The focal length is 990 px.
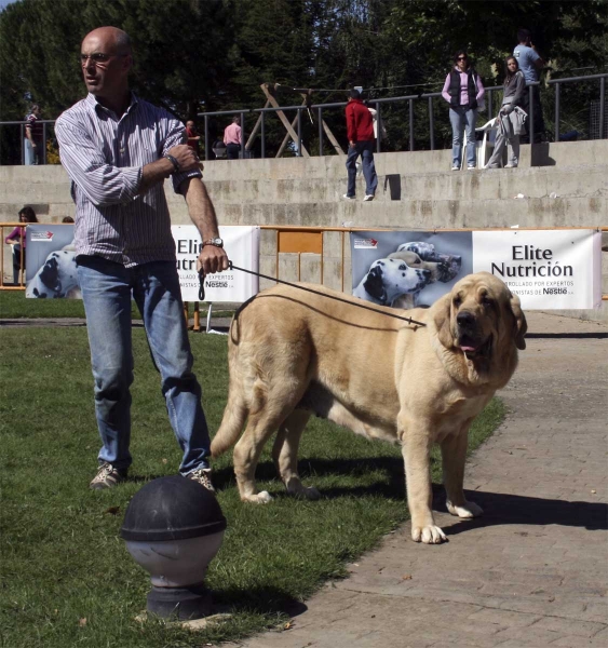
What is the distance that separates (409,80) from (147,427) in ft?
111

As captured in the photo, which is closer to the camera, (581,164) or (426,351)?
(426,351)

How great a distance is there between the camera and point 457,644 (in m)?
3.73

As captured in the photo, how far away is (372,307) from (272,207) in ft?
45.0

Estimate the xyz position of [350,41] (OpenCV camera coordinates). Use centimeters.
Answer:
(189, -1147, 4006)

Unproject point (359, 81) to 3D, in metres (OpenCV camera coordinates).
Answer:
(2.18, -9.60, 39.03)

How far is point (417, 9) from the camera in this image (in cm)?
2762

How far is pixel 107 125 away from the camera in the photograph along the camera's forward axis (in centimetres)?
555

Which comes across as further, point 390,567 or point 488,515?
point 488,515

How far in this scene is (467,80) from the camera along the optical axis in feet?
56.3

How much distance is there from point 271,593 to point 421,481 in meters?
1.24

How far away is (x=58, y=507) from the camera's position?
17.8 feet

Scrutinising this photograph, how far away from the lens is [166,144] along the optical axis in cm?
563

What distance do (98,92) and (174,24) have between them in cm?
3997

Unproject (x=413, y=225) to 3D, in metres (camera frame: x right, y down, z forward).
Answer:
(1.88, -1.70, 17.00)

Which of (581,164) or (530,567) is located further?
(581,164)

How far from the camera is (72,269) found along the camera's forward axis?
1462 cm

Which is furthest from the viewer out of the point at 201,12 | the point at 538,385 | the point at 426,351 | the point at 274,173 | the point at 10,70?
the point at 10,70

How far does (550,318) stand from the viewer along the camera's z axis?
14680 mm

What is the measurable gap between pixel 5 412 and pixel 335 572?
171 inches

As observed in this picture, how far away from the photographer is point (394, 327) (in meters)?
5.56

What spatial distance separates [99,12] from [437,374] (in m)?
43.0

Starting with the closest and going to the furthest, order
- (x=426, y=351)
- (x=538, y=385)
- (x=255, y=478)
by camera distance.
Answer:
1. (x=426, y=351)
2. (x=255, y=478)
3. (x=538, y=385)
